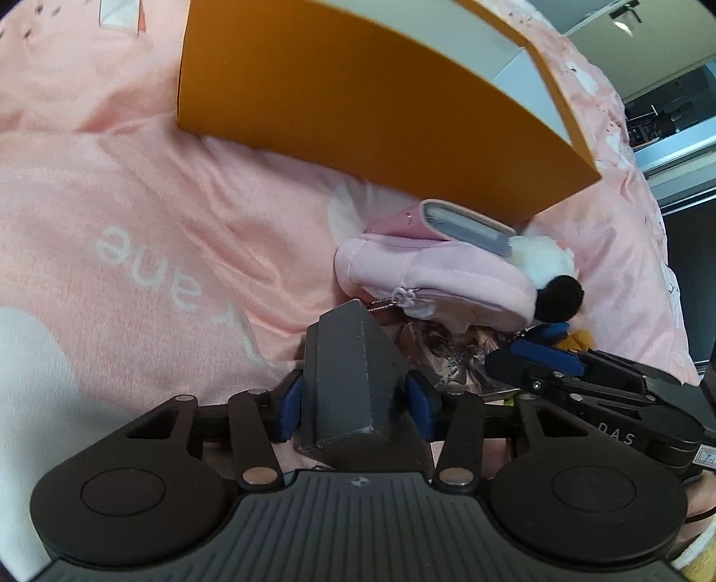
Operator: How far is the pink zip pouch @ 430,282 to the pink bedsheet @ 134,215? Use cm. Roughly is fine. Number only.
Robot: 15
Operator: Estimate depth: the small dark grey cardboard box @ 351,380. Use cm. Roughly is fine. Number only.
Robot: 13
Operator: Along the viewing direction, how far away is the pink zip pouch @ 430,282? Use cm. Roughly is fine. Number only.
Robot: 17
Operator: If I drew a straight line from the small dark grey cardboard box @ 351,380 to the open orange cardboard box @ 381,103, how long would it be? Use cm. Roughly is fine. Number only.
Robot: 15
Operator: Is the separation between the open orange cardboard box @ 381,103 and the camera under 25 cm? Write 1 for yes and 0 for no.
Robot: 1
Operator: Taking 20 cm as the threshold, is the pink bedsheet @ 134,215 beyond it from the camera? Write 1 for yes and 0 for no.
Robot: 0
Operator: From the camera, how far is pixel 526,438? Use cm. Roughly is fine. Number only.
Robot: 7
